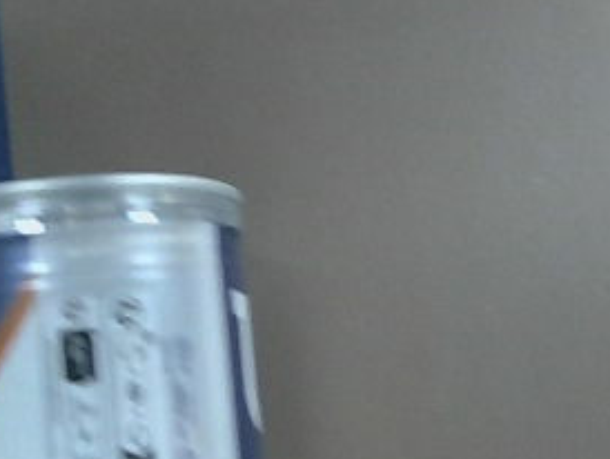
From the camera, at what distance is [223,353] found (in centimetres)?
20.4

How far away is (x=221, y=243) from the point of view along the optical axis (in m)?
0.211

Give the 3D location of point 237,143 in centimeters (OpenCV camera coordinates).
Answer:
(-1.8, -2.3, 27.6)

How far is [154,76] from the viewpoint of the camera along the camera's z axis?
0.898 feet

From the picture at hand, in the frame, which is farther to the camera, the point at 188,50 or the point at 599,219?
the point at 599,219

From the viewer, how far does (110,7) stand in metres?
0.274

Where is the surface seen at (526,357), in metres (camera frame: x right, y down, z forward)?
(0.061, 0.036, 0.287)

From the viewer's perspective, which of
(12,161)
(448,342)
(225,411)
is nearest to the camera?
(225,411)

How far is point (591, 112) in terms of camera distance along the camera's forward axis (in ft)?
0.996

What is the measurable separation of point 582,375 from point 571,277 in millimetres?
28

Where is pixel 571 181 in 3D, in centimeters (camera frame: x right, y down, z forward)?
(7.5, -1.3, 29.9)

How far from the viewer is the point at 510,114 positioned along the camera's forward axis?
297 mm

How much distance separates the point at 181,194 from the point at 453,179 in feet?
0.349

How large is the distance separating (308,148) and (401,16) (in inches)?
1.83

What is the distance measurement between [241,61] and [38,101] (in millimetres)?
54

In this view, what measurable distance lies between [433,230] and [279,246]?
0.043 meters

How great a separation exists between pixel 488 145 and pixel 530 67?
27 millimetres

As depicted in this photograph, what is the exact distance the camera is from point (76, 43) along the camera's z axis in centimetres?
27.0

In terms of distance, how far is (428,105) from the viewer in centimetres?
29.1

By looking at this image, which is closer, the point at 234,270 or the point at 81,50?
the point at 234,270

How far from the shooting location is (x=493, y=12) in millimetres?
301

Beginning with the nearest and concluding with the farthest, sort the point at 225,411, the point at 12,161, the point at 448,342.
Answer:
the point at 225,411
the point at 12,161
the point at 448,342

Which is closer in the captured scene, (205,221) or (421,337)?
(205,221)
